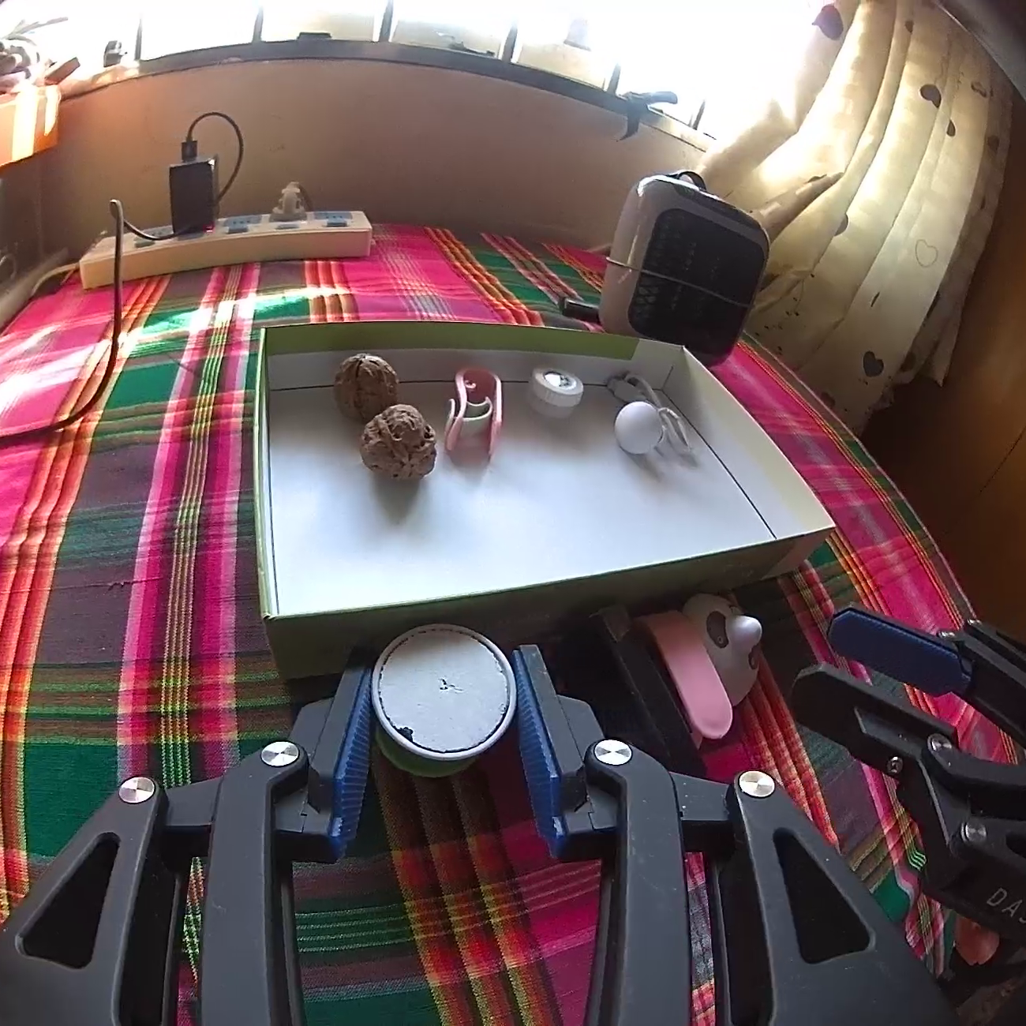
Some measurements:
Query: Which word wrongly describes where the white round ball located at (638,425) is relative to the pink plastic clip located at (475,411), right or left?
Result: left
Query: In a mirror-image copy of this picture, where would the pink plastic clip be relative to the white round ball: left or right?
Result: right
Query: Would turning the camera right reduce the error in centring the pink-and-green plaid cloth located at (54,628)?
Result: no
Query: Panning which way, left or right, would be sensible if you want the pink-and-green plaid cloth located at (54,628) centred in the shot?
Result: left
